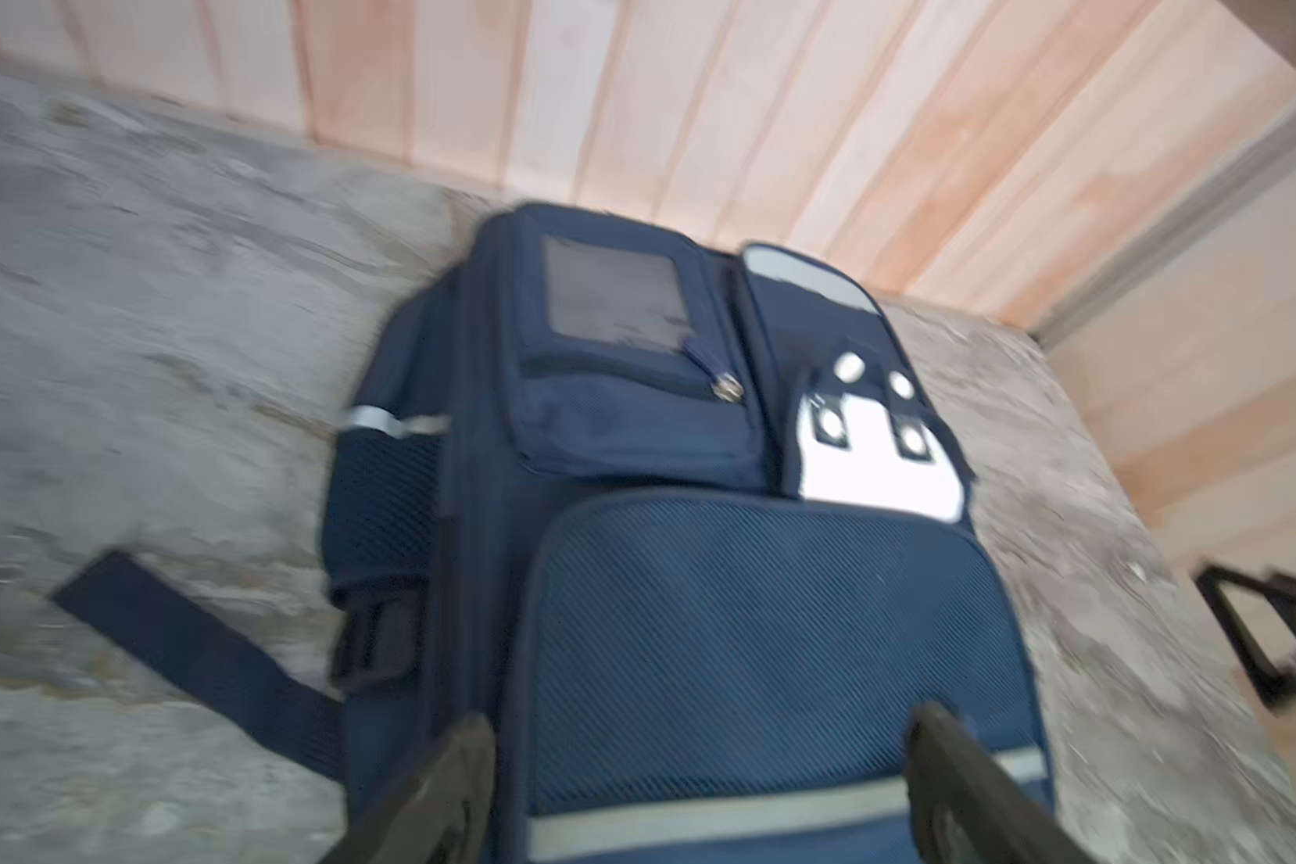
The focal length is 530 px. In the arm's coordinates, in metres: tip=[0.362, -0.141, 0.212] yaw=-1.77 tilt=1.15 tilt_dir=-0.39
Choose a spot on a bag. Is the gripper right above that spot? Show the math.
Bag: pixel (759, 625)
Where the gripper would land: (585, 784)
Gap right in the image ≈ 0.060 m
Gap up in the image ≈ 0.049 m
Image right, in the arm's axes = (cos(yaw), sin(yaw)) = (cos(-1.77), sin(-1.77)) = (-0.198, -0.980)
Image up, in the arm's axes = (-sin(yaw), cos(yaw)) = (0.980, -0.198)
Move = gap right × image right + gap up × image up = 0.060 × (-0.198, -0.980) + 0.049 × (0.980, -0.198) = (0.036, -0.069) m
Goal = tip + move = (0.362, -0.141) + (0.036, -0.069) = (0.398, -0.210) m
Length of the move = √(0.036² + (-0.069)²) = 0.078 m
Lined up (within 0.02 m)? 0.078 ≥ 0.02, so no
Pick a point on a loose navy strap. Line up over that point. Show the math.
Loose navy strap: pixel (198, 656)
Where the gripper would land: (585, 784)
Gap right in the image ≈ -0.143 m
Gap up in the image ≈ 0.049 m
Image right, in the arm's axes = (cos(yaw), sin(yaw)) = (cos(-1.77), sin(-1.77)) = (-0.198, -0.980)
Image up, in the arm's axes = (-sin(yaw), cos(yaw)) = (0.980, -0.198)
Move = gap right × image right + gap up × image up = -0.143 × (-0.198, -0.980) + 0.049 × (0.980, -0.198) = (0.076, 0.130) m
Goal = tip + move = (0.362, -0.141) + (0.076, 0.130) = (0.438, -0.011) m
Length of the move = √(0.076² + 0.130²) = 0.151 m
Already lined up (within 0.02 m)? 0.151 ≥ 0.02, so no
